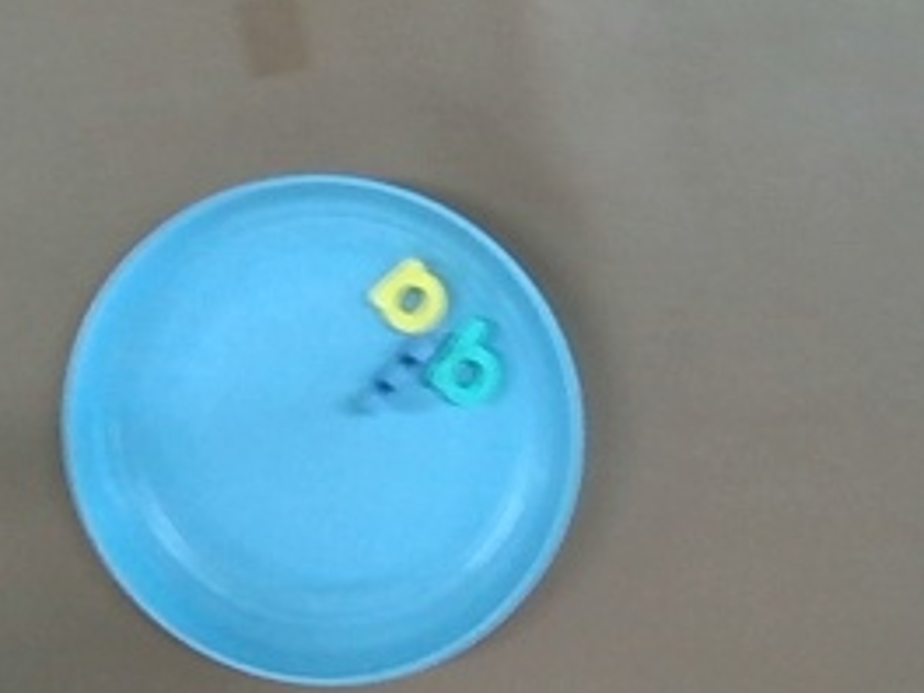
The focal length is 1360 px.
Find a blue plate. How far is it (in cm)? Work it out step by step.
Location: (330, 526)
Edges: (64, 430), (582, 430)
Span in pixels = 582 - 64 = 518 px
Real span ≈ 19.9 cm
Depth = focal length · real span / span in pixels = 1360 · 19.9 / 518 = 52.2 cm
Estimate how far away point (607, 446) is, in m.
0.538
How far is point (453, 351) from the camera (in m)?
0.524
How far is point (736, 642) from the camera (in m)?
0.547
